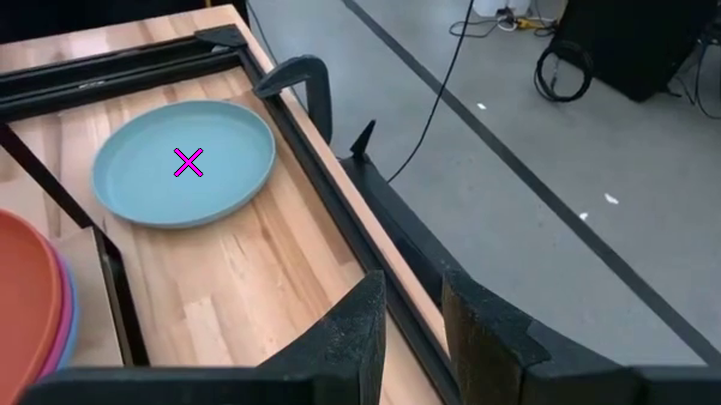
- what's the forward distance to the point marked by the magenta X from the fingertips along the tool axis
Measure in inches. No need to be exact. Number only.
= 13
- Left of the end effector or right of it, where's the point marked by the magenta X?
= left
